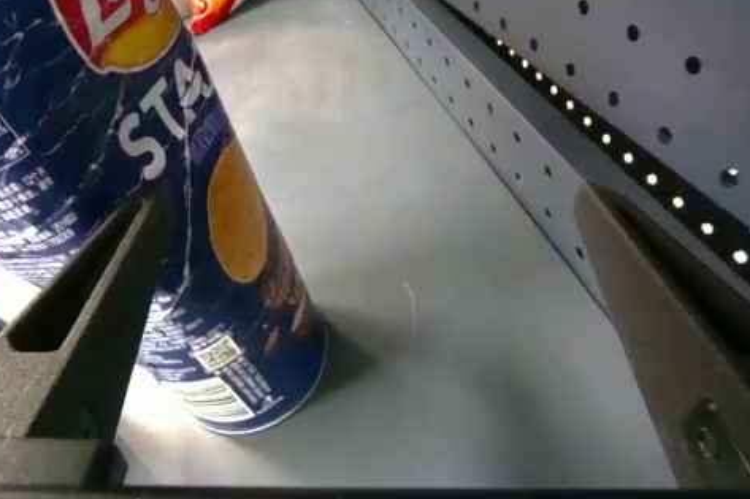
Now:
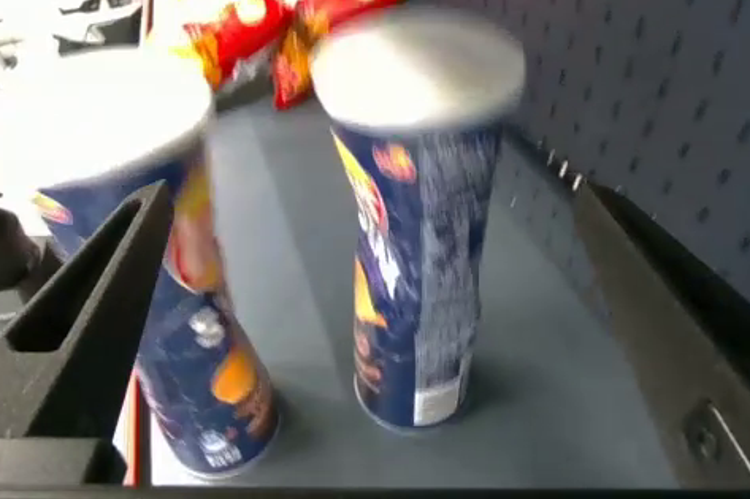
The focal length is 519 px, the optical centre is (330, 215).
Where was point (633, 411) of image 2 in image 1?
[598, 398]
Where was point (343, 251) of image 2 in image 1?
hidden
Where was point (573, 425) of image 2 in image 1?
[500, 424]
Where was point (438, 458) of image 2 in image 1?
[289, 482]
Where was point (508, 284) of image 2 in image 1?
[437, 217]
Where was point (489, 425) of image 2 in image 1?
[373, 428]
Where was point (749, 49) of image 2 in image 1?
out of view
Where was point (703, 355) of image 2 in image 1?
on the gripper
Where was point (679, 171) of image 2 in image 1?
out of view
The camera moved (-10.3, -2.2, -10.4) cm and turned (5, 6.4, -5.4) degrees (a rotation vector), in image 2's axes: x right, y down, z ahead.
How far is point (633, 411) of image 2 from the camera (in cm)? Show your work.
In image 1: (598, 398)
Lens distortion: small
Without the rotation = (598, 398) rotated by (-5, -6.4, 5.4) degrees = (517, 462)
Disparity in x = 517 − 633 = -116 px
Pixels from centre = 517 − 330 = 187 px
Depth = (focal length × move right − pixels from centre × move ahead) / disparity = (519 × (-10.3) − 187 × (-10.4)) / (-116) = (-5345.7 − (-1944.8)) / (-116) = -3400.9 / (-116) = 29.3 cm
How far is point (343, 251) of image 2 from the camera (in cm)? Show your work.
In image 1: hidden, so can't triangulate
Depth ≈ 40.3 cm
